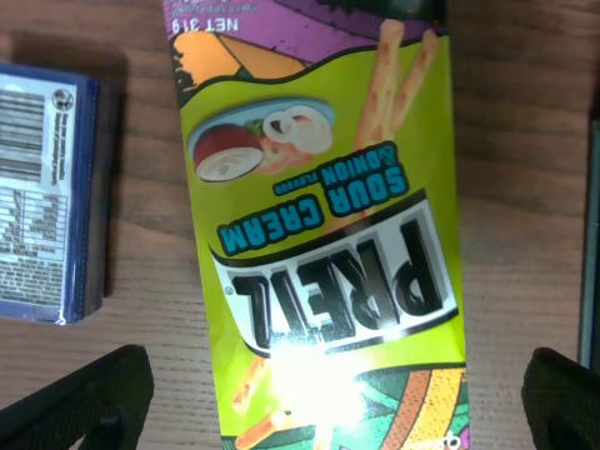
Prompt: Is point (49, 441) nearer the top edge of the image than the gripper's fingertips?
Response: No.

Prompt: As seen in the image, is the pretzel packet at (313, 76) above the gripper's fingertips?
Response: Yes.

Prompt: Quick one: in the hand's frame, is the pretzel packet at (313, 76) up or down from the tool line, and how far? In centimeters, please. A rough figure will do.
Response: 6 cm up.

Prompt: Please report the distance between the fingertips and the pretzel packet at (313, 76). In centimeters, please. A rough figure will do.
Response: 7 cm.

